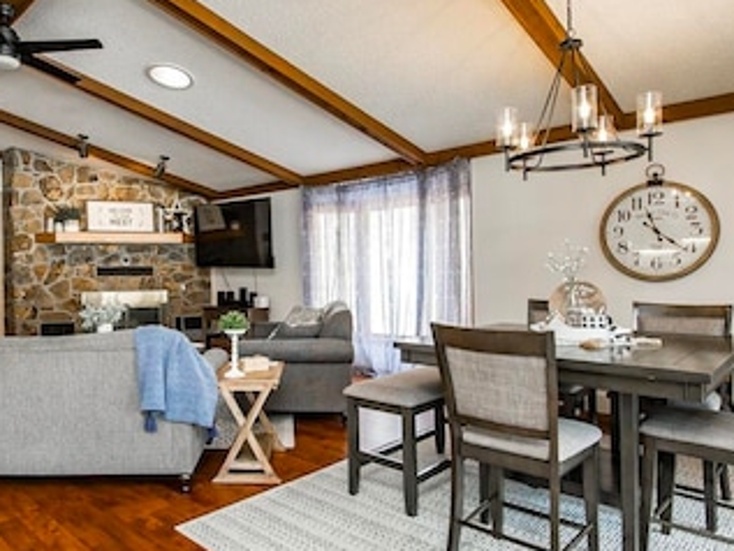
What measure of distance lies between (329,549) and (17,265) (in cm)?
585

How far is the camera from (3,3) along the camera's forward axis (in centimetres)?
302

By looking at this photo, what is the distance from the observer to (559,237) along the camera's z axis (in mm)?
4980

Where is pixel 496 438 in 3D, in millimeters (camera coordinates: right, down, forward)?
(464, 623, 2332)

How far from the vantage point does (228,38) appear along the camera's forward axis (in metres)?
3.61

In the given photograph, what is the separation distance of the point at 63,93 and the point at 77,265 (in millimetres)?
2668

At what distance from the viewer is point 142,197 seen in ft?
24.6

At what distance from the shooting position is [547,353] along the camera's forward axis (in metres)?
2.08

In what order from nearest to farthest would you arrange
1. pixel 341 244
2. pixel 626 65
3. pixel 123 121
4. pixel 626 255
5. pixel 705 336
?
pixel 705 336 → pixel 626 65 → pixel 626 255 → pixel 123 121 → pixel 341 244

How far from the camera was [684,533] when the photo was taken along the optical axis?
9.30 ft

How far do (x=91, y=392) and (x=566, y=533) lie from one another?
92.4 inches

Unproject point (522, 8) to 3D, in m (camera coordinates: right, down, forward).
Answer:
(0.76, -1.40, 3.17)

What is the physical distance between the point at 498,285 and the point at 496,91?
1.74 meters

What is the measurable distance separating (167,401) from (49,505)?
789 mm

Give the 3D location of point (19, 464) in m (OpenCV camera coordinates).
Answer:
(-1.88, 1.01, 2.81)

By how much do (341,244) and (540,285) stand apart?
2326 millimetres

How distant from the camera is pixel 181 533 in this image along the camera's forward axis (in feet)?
8.19

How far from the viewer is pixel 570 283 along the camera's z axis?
3181 millimetres

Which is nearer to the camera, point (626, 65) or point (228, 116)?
point (626, 65)

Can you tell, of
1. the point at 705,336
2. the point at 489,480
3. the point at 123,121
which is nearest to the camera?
the point at 489,480

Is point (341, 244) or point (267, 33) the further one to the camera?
point (341, 244)

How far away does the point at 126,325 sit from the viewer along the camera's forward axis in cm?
679

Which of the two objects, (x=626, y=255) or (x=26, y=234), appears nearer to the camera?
(x=626, y=255)
